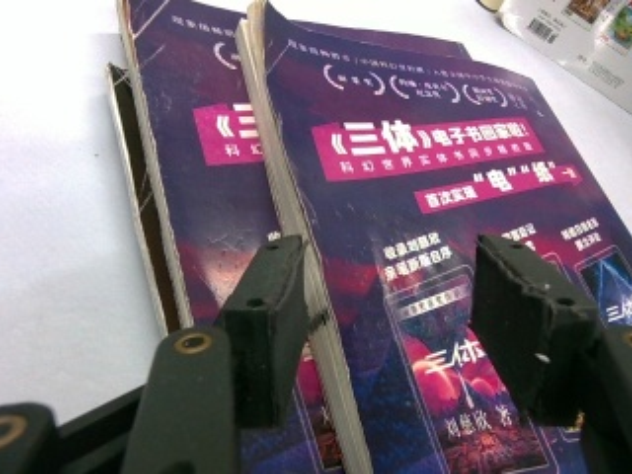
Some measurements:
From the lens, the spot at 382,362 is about 12.8 cm away.
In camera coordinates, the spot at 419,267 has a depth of 15.0 cm.
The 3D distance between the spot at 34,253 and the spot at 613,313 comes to 21.6 cm.
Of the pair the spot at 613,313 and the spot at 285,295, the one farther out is the spot at 613,313.
